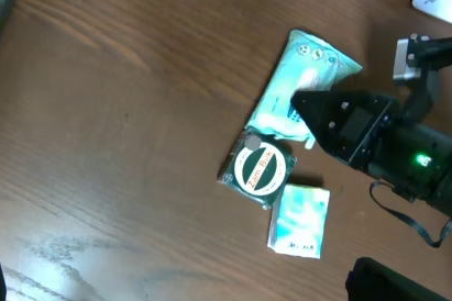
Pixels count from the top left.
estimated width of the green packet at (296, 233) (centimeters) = 5
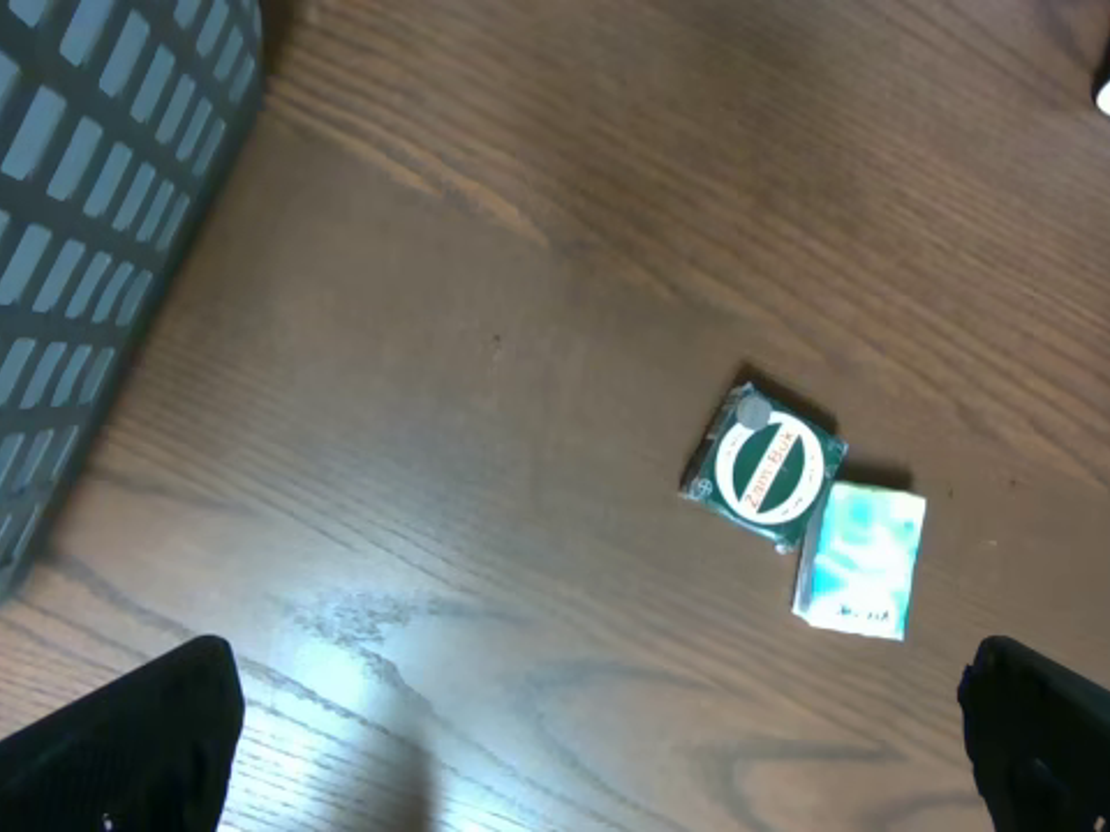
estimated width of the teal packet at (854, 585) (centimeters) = 5
